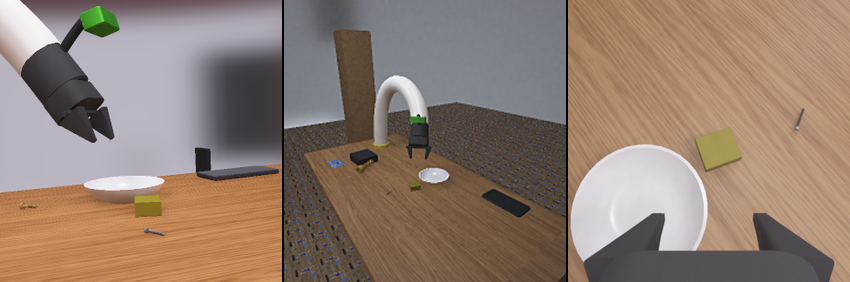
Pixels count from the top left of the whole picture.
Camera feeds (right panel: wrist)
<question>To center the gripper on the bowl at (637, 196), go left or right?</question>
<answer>Left</answer>
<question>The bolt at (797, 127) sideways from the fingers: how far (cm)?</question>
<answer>Right 9.6 cm</answer>
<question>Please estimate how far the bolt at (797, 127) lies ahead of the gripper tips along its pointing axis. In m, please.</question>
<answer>0.126 m</answer>
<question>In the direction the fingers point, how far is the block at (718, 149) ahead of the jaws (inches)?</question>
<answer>3.8 in</answer>
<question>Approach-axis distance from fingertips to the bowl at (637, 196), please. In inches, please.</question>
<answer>3.2 in</answer>
